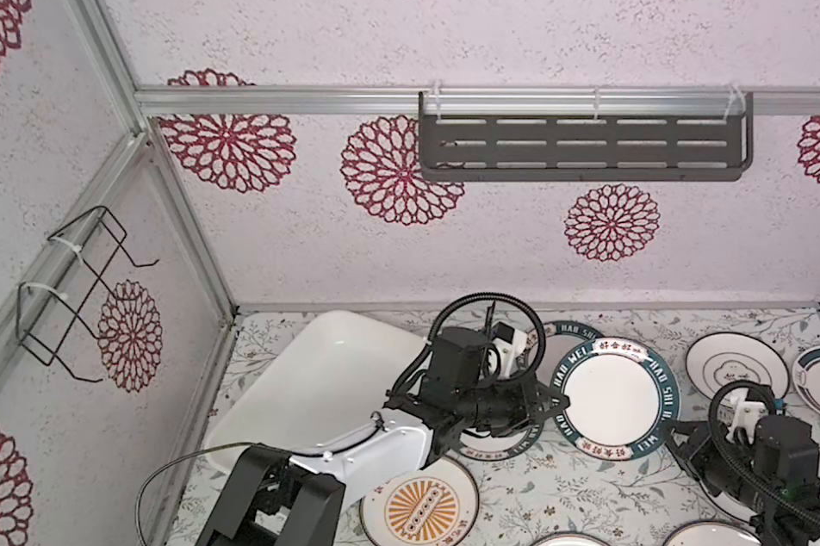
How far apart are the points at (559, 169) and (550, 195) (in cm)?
14.8
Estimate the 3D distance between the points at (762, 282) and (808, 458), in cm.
67.9
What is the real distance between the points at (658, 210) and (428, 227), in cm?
41.3
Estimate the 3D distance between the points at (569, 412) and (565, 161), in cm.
37.8
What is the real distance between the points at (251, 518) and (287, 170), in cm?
69.7
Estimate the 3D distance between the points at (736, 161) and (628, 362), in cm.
34.7
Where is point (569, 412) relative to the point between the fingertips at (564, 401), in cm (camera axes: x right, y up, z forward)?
0.6, -1.4, -1.1
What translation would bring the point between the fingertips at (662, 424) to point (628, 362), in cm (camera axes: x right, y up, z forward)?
-4.0, 8.5, 3.7
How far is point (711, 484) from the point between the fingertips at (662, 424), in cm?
11.5
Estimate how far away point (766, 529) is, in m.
0.671
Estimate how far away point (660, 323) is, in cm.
122.9
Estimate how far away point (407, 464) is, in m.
0.669
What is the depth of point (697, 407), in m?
1.095
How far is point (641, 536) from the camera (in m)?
0.943
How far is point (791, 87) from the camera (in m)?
0.960
